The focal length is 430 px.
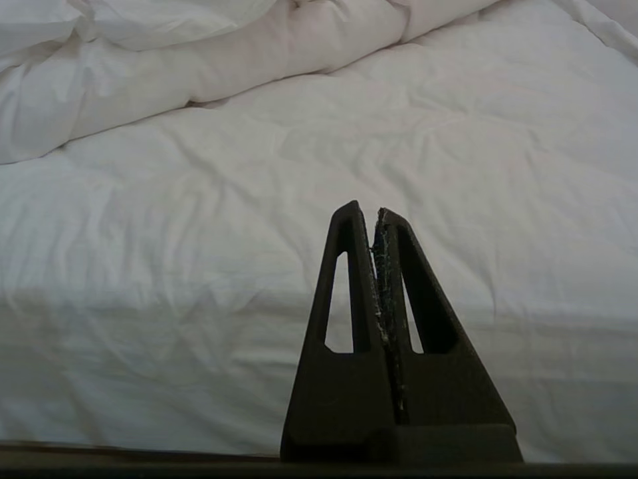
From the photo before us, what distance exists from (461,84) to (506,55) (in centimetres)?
14.3

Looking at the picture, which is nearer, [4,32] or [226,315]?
[226,315]

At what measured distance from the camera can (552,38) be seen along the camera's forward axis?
71.1 cm

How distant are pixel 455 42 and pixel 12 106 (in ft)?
2.116

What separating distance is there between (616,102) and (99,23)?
629mm

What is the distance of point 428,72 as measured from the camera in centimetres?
64.4

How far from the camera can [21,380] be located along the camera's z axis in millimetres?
448

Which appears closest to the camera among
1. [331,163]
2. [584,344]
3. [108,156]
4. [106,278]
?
[584,344]

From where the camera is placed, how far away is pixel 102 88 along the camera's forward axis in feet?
1.662

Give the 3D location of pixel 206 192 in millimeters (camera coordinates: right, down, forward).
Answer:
(-110, -46, 426)

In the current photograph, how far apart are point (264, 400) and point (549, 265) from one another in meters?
0.283

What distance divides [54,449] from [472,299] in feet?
1.629

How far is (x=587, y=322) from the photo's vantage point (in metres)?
0.329

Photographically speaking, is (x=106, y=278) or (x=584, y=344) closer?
(x=584, y=344)

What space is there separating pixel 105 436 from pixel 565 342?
47.6 cm

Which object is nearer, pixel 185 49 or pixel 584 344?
pixel 584 344

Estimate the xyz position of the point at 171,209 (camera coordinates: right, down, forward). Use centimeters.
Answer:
(-14.1, -2.9, 41.7)

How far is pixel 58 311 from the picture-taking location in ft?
1.286

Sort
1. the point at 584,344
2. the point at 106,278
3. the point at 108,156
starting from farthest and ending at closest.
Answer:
1. the point at 108,156
2. the point at 106,278
3. the point at 584,344

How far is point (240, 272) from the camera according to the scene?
1.204 ft

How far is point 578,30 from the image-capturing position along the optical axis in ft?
2.393

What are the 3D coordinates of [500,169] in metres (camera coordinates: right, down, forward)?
(0.186, -0.071, 0.432)

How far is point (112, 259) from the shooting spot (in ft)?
1.295
